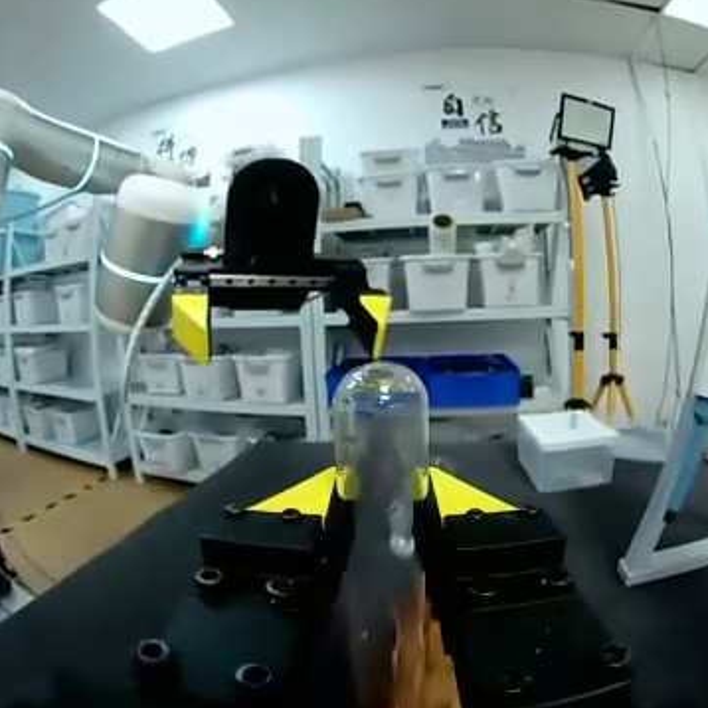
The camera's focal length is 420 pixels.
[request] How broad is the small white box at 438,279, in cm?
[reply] 25.5
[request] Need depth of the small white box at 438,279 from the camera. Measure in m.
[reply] 1.709
